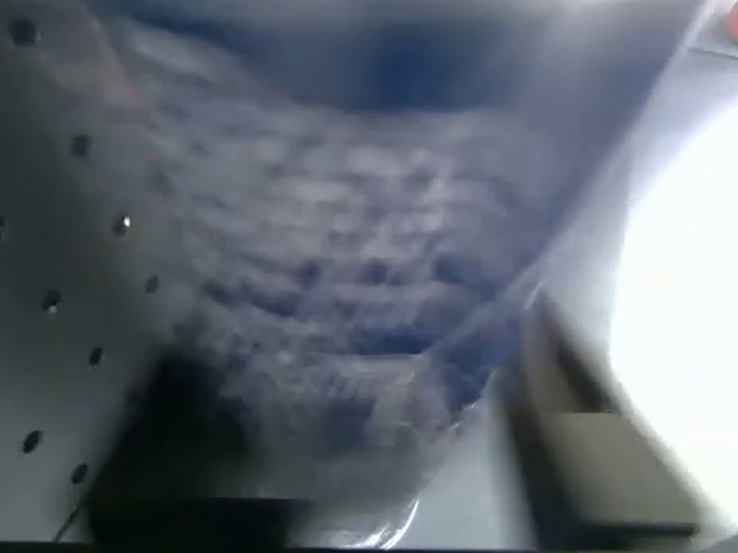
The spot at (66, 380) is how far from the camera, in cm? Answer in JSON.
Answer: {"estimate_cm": 12.4}
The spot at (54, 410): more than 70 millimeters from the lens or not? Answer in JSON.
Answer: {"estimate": true}
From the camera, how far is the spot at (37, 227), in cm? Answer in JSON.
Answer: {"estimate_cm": 10.1}
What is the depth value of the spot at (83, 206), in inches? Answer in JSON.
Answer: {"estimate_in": 4.4}
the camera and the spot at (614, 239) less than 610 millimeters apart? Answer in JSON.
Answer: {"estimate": true}
